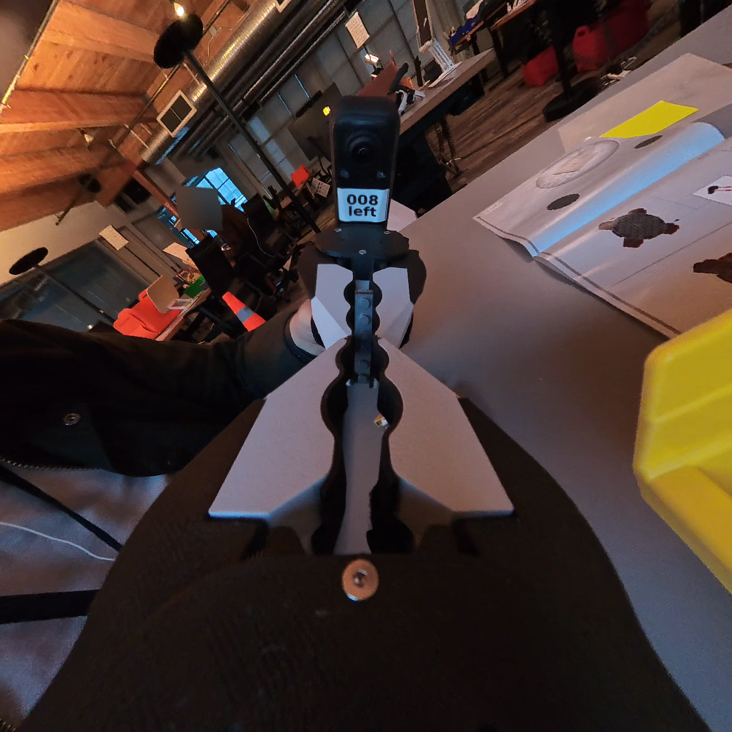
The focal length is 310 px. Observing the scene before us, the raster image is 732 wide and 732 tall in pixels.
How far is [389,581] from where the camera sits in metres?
0.050

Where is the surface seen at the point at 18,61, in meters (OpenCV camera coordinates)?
(-2.531, -2.217, 2.239)

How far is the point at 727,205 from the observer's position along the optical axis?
22.7cm

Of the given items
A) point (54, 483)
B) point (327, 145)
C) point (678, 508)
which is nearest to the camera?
point (678, 508)

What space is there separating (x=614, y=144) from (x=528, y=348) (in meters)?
0.332

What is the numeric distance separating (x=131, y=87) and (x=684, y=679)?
25.586ft

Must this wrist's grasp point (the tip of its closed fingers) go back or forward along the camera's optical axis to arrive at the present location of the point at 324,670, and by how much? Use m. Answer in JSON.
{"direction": "back", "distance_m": 0.112}

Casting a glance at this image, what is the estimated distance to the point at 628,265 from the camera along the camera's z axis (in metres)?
0.244

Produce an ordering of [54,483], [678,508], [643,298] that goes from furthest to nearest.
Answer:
1. [54,483]
2. [643,298]
3. [678,508]

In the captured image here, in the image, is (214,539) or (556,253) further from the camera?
(556,253)

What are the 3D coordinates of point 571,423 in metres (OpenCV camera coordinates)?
(0.129, 0.036, 0.193)

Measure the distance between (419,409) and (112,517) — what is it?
32.3 cm

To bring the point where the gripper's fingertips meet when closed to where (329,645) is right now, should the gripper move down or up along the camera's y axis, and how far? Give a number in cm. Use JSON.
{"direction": "down", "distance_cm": 5.3}

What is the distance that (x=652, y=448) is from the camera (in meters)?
0.109

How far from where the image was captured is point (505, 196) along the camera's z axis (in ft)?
1.502

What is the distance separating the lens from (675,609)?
0.123m

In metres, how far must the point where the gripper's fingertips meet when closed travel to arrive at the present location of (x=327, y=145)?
1.886

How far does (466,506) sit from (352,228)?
0.787 ft

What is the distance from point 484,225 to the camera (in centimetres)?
43.7

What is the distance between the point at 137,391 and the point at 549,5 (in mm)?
3421

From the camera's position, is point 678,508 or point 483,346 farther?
point 483,346

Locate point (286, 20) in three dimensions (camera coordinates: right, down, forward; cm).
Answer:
(-123.2, -533.1, 473.8)

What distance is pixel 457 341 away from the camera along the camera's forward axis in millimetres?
308

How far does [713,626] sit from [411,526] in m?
0.141

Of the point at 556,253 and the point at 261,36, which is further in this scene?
the point at 261,36

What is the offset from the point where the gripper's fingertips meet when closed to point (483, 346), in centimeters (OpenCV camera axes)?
(10.9, -0.5, 12.9)

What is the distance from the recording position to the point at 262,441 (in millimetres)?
81
